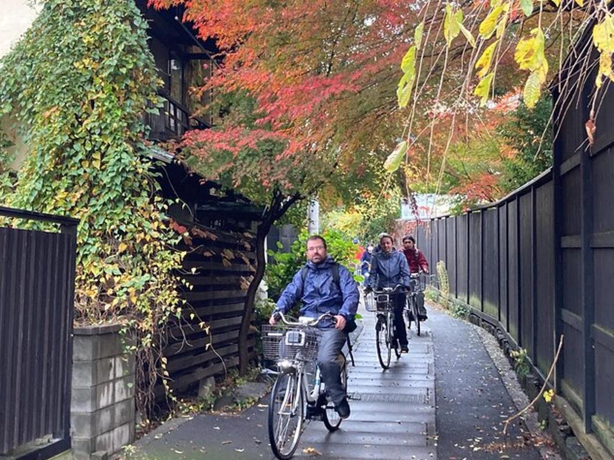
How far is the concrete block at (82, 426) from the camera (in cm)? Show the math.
Edges: (82, 412), (82, 438)
Actual size ≈ 21.1 cm
Size in pixels = 438 − 412 = 26 px
Focal length ≈ 690 px
Depth = focal length × actual size / size in pixels = 690 × 21.1 / 26 = 560.0 cm
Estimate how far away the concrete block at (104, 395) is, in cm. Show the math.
Edges: (102, 383), (102, 407)
Actual size ≈ 20.9 cm
Size in pixels = 407 − 383 = 24 px
Depth = focal length × actual size / size in pixels = 690 × 20.9 / 24 = 600.9 cm
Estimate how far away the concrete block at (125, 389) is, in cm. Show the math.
Edges: (130, 377), (115, 402)
Actual size ≈ 26.6 cm
Size in pixels = √((130 − 115)² + (402 − 377)²) = 29 px
Depth = focal length × actual size / size in pixels = 690 × 26.6 / 29 = 632.9 cm
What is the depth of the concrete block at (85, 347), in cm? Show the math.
Edges: (85, 336), (85, 361)
Actual size ≈ 20.8 cm
Size in pixels = 361 − 336 = 25 px
Depth = focal length × actual size / size in pixels = 690 × 20.8 / 25 = 574.1 cm
